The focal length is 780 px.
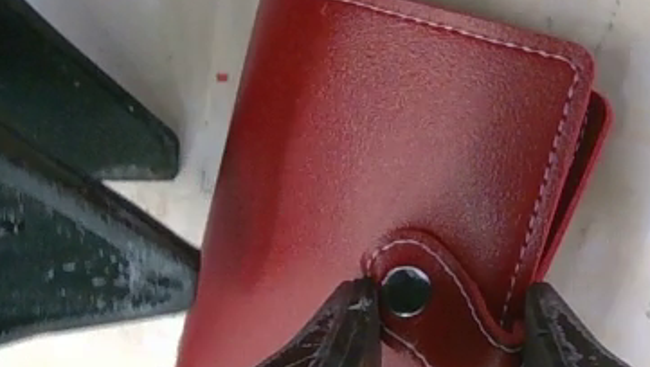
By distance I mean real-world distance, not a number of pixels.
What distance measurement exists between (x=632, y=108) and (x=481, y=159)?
0.040 m

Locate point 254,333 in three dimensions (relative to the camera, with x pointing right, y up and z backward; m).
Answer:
(-0.013, -0.031, -0.163)

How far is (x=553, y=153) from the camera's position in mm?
130

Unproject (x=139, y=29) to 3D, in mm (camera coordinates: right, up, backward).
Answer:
(-43, 37, -199)

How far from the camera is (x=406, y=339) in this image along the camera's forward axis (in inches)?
5.65

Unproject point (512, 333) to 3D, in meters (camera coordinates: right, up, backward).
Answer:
(0.034, -0.027, -0.136)

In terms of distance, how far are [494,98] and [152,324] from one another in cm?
11.6

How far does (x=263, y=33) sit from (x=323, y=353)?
0.242 feet

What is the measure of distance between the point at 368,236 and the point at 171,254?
37 mm

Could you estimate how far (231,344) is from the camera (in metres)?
0.166

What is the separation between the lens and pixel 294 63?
6.02 inches

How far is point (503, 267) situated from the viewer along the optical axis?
13.6cm

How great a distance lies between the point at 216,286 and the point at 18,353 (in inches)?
3.54

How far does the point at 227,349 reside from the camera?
167 mm

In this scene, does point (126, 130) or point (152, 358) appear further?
point (152, 358)

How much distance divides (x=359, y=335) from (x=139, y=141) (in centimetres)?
9.0

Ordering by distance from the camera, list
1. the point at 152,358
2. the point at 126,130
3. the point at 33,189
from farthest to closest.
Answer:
1. the point at 152,358
2. the point at 126,130
3. the point at 33,189

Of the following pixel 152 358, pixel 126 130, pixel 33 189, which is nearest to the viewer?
pixel 33 189

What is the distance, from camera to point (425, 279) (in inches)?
5.53

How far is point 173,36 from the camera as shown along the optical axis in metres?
0.195

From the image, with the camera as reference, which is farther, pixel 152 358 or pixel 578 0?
pixel 152 358

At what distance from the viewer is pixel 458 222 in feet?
0.457
